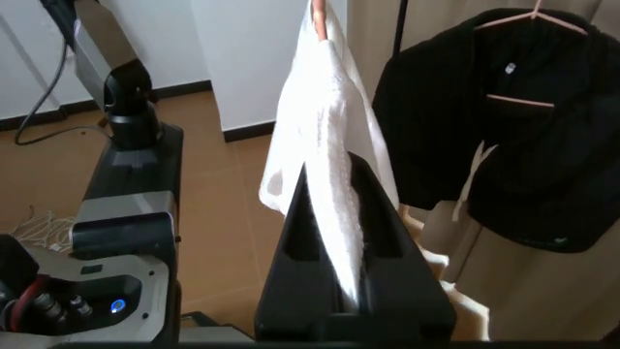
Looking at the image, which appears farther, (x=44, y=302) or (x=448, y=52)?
(x=448, y=52)

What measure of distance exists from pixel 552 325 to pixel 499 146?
673 mm

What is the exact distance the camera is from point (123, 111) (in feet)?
1.80

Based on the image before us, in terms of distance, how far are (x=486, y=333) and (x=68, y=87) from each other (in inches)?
112.59

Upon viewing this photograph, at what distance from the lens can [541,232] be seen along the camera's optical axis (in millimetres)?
628

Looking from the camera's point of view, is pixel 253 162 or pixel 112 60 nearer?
pixel 112 60

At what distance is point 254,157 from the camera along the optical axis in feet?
6.16

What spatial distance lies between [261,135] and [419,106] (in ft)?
5.03

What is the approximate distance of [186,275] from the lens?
1.29 metres

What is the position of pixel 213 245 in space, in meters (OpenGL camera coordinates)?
(-0.434, -0.318, -1.398)

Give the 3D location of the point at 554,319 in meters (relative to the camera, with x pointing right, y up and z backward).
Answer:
(0.702, -0.414, -0.882)

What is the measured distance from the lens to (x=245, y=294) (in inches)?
48.54

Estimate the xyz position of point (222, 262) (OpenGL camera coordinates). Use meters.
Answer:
(-0.378, -0.376, -1.339)

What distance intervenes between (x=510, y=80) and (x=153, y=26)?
2.23 m

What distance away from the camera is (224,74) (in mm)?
1749

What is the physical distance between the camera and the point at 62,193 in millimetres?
1722

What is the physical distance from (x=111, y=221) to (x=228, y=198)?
115.1cm

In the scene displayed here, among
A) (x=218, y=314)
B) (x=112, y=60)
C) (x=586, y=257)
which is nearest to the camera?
(x=112, y=60)

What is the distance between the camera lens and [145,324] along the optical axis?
387 mm

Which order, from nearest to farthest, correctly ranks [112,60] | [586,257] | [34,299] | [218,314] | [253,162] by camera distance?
[34,299]
[112,60]
[586,257]
[218,314]
[253,162]

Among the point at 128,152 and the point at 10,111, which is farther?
the point at 10,111

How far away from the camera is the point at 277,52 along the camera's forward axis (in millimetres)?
1763

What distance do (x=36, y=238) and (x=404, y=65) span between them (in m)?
1.84
